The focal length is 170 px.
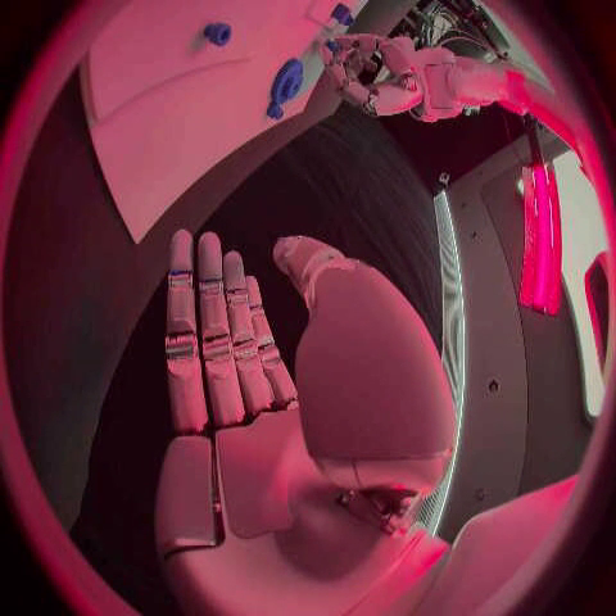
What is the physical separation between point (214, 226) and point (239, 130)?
0.138 metres

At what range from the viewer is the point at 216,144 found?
156mm

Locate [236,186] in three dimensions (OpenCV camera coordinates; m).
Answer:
(-0.130, -0.188, 0.288)

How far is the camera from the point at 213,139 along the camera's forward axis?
14.8 centimetres

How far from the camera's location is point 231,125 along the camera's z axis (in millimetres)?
158

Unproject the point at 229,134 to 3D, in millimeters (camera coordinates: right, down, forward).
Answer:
(-95, -177, 164)

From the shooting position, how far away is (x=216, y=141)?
0.504 ft

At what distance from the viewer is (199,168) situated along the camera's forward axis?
0.154m

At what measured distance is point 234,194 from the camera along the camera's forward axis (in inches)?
11.26

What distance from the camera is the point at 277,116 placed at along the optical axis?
0.651ft

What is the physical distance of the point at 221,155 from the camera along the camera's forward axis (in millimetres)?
175

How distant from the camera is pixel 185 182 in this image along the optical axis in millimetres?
146

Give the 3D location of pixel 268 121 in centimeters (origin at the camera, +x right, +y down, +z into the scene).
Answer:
(-5.7, -24.6, 21.6)
